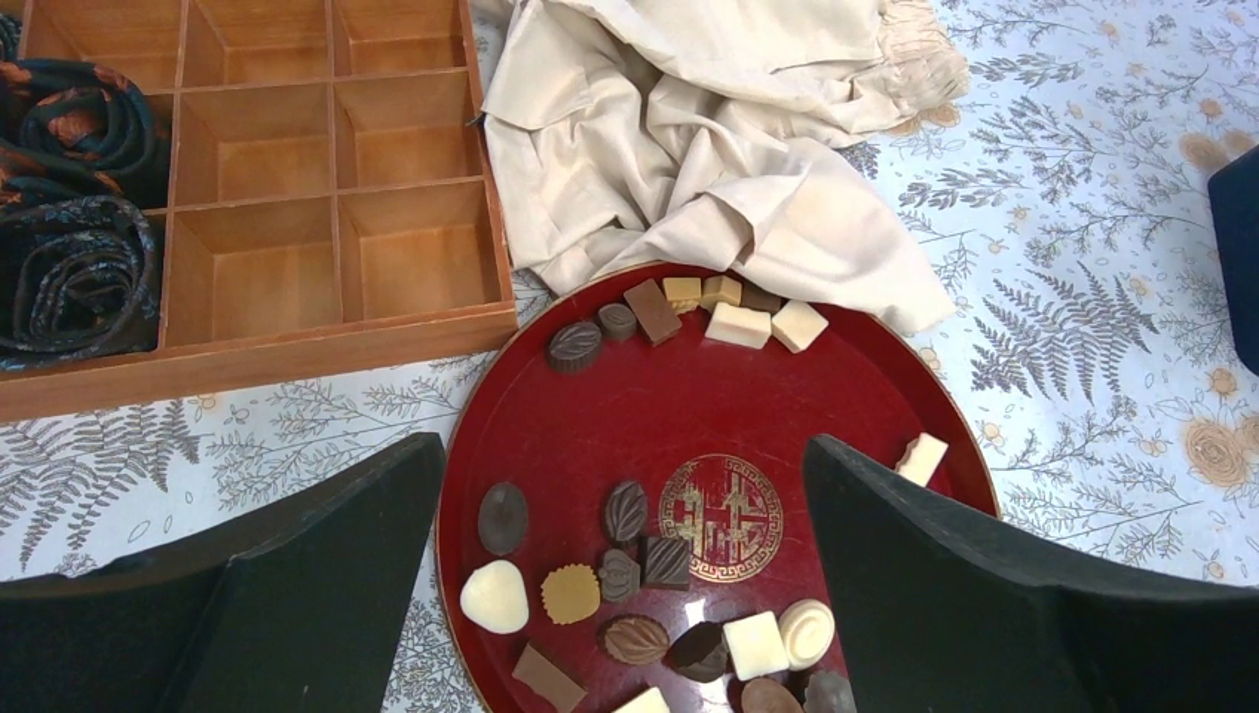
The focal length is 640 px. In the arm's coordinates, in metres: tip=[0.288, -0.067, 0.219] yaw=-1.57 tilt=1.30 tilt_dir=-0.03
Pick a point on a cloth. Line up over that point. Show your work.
Cloth: pixel (80, 248)
Spot straight below the gripper: (590, 558)
Offset right in the picture ≈ -0.269 m
Offset up in the picture ≈ 0.143 m
Picture right, in the arm's axes = (cos(yaw), sin(yaw)) = (cos(-1.57), sin(-1.57)) = (0.001, -1.000)
Picture up, in the arm's axes = (-sin(yaw), cos(yaw)) = (1.000, 0.001)
Move = offset right × picture right + offset up × picture up = -0.269 × (0.001, -1.000) + 0.143 × (1.000, 0.001) = (0.143, 0.269) m
Target = tip + move = (0.288, -0.067) + (0.143, 0.269) = (0.431, 0.202) m
Length of the move = √(0.143² + 0.269²) = 0.305 m
Already lined up (within 0.02 m)? 0.305 ≥ 0.02, so no
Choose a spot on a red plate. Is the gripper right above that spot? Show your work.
Red plate: pixel (692, 415)
Spot straight below the gripper: (590, 558)
Offset right in the picture ≈ 0.056 m
Offset up in the picture ≈ 0.081 m
Picture right, in the arm's axes = (cos(yaw), sin(yaw)) = (cos(-1.57), sin(-1.57)) = (0.001, -1.000)
Picture up, in the arm's axes = (-sin(yaw), cos(yaw)) = (1.000, 0.001)
Move = offset right × picture right + offset up × picture up = 0.056 × (0.001, -1.000) + 0.081 × (1.000, 0.001) = (0.081, -0.056) m
Target = tip + move = (0.288, -0.067) + (0.081, -0.056) = (0.369, -0.123) m
Length of the move = √(0.081² + (-0.056)²) = 0.098 m
Lined up (within 0.02 m)? 0.098 ≥ 0.02, so no
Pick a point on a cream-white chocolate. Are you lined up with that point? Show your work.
Cream-white chocolate: pixel (806, 623)
Spot straight below the gripper: (590, 558)
Offset right in the picture ≈ 0.110 m
Offset up in the picture ≈ -0.031 m
Picture right, in the arm's axes = (cos(yaw), sin(yaw)) = (cos(-1.57), sin(-1.57)) = (0.001, -1.000)
Picture up, in the arm's axes = (-sin(yaw), cos(yaw)) = (1.000, 0.001)
Move = offset right × picture right + offset up × picture up = 0.110 × (0.001, -1.000) + (-0.031) × (1.000, 0.001) = (-0.031, -0.110) m
Target = tip + move = (0.288, -0.067) + (-0.031, -0.110) = (0.257, -0.177) m
Length of the move = √((-0.031)² + (-0.110)²) = 0.114 m
Lined up (within 0.02 m)? 0.114 ≥ 0.02, so no
